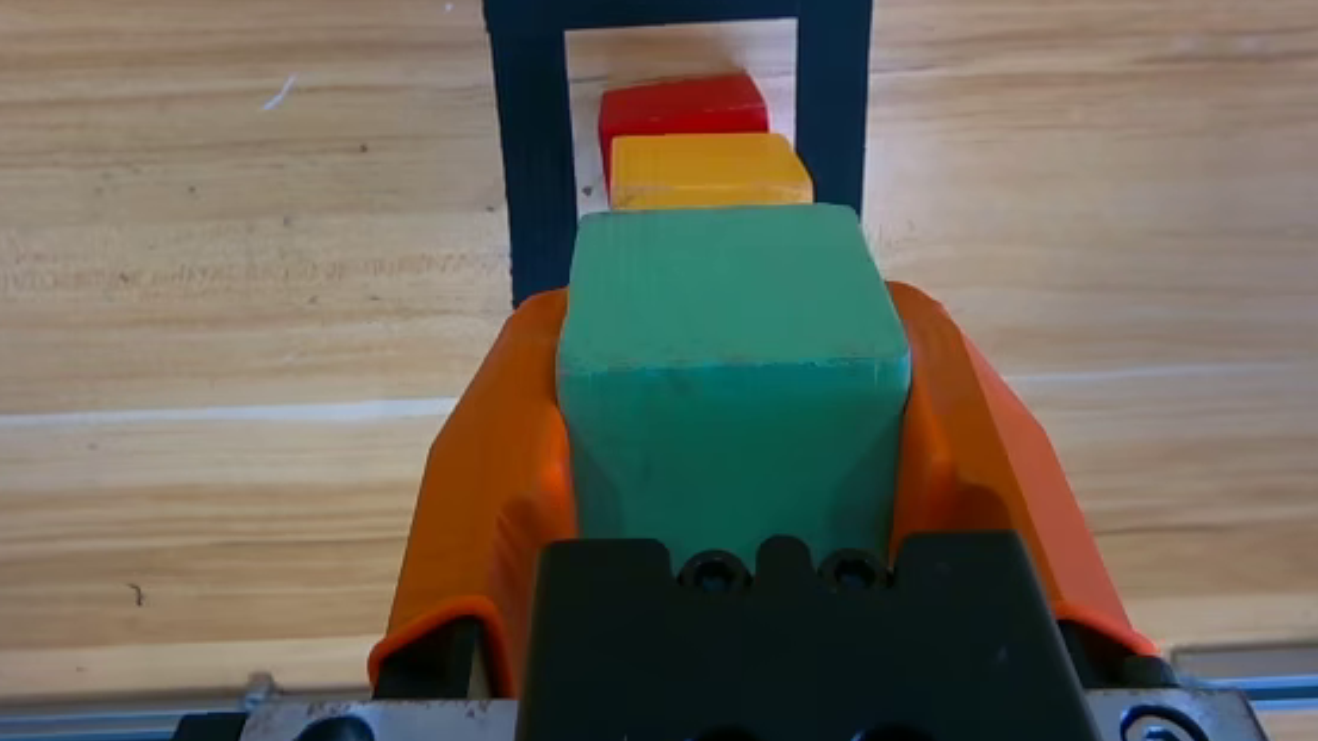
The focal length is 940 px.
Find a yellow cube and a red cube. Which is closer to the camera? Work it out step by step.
Yellow cube: pixel (661, 172), depth ≈ 18.6 cm
Red cube: pixel (716, 106), depth ≈ 23.8 cm
Depths: 18.6 < 23.8
Closer: yellow cube
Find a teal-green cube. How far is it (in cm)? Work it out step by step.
Pixel: (730, 344)
Endpoints: (558, 391), (908, 379)
Size in pixels = √((908 - 558)² + (391 - 379)²) = 350 px
Real size ≈ 4.1 cm
Depth = focal length · real size / size in pixels = 940 · 4.1 / 350 = 11.0 cm
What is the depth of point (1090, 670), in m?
0.083
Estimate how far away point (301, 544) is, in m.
0.309
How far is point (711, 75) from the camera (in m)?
0.256
